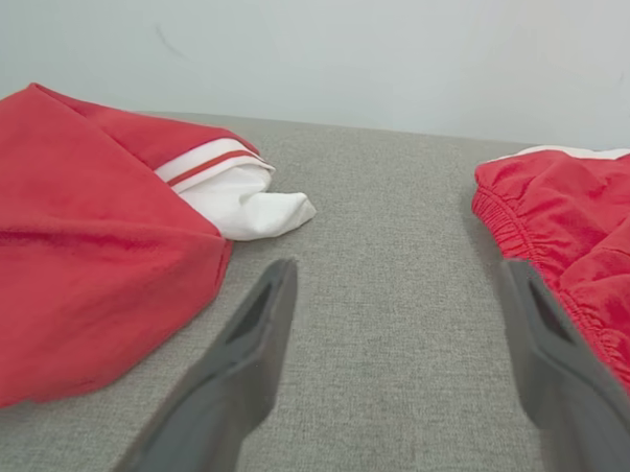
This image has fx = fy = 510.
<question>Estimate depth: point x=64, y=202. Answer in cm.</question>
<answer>22.6 centimetres.</answer>
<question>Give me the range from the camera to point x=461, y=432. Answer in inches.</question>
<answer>8.0 inches.</answer>
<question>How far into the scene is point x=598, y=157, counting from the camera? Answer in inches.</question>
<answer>16.8 inches.</answer>
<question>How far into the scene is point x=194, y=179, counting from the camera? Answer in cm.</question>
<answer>27.2 centimetres.</answer>
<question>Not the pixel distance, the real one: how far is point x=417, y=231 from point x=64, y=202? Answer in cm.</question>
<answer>18.1 centimetres.</answer>
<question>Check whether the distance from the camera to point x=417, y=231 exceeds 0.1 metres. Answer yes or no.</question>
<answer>Yes.</answer>
